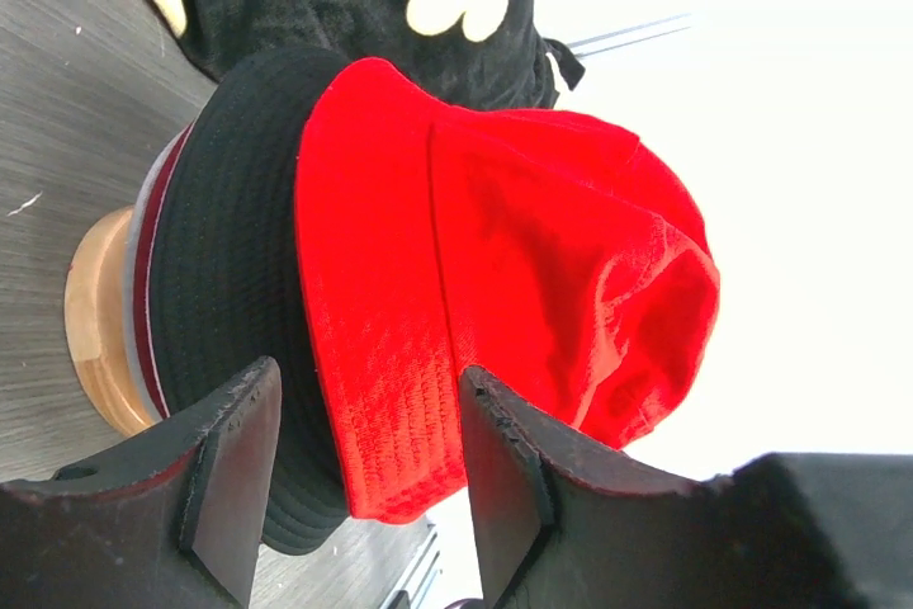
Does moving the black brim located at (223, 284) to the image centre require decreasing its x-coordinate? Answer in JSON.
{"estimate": "no"}
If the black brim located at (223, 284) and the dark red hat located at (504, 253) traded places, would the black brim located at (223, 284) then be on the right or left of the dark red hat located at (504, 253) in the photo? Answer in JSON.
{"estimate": "right"}
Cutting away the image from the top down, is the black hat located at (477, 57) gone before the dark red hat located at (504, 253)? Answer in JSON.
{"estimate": "yes"}
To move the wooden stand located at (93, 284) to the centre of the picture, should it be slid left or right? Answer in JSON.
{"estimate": "right"}
